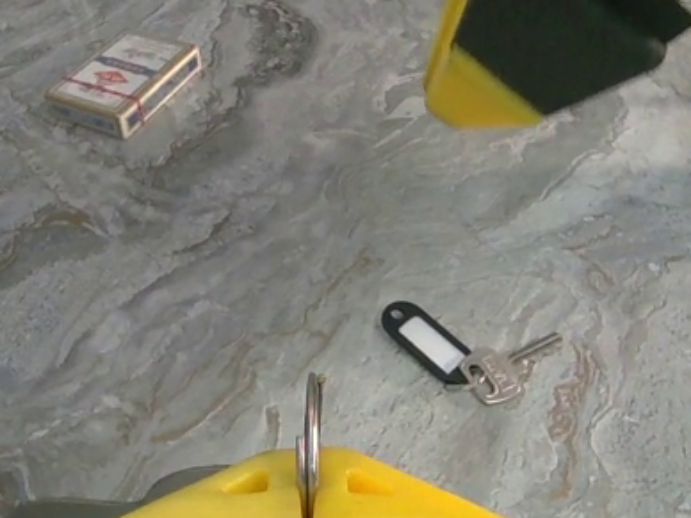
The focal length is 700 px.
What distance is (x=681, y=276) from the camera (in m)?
0.35

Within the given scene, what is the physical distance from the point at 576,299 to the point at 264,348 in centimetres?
15.0

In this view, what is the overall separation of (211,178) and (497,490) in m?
0.22

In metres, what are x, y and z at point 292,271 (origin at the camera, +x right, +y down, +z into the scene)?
(-0.027, 0.006, 0.348)

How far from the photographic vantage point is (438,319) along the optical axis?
0.33m

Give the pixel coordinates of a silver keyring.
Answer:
[312, 438]

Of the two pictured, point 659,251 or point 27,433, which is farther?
point 659,251

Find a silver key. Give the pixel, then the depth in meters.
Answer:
[512, 364], 0.316 meters

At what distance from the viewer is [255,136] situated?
41.9 centimetres

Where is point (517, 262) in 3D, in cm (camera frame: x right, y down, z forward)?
(8.5, 0.1, 35.6)

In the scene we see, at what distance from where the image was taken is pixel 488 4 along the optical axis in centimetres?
18.7

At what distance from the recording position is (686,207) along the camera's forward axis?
38.7 centimetres

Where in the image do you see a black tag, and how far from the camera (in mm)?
(428, 340), 320 mm

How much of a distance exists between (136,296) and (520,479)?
7.49 inches

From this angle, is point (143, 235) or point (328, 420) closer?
point (328, 420)

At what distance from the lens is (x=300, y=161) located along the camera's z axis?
0.41 m

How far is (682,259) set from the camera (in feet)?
1.19

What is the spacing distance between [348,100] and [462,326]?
0.18 meters

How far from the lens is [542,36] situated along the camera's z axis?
0.624 feet
